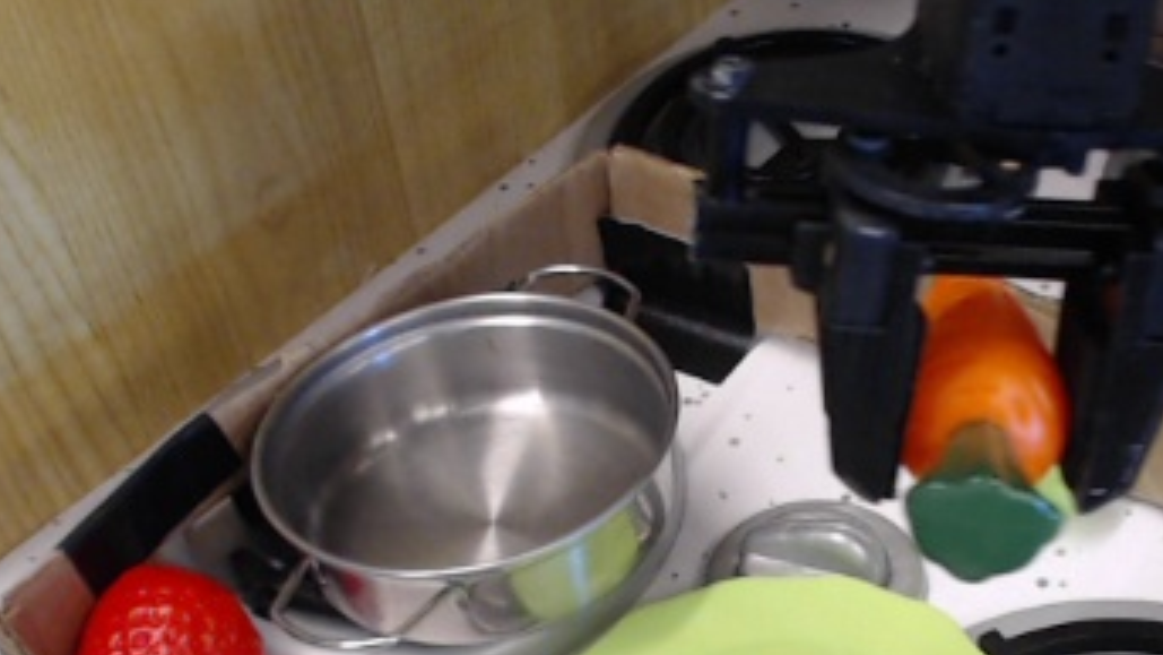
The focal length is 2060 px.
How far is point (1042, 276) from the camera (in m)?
0.325
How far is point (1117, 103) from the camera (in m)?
0.303
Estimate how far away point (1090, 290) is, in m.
0.341
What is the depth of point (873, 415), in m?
0.327
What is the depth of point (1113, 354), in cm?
32.5
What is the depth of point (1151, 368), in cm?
32.5
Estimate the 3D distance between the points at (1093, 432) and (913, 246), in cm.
4.8
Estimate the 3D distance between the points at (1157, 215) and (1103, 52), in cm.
2.9
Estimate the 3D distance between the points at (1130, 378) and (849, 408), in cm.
4.5
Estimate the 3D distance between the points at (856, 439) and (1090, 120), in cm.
6.2
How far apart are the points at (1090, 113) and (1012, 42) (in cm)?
1.6
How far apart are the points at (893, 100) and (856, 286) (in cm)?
2.8
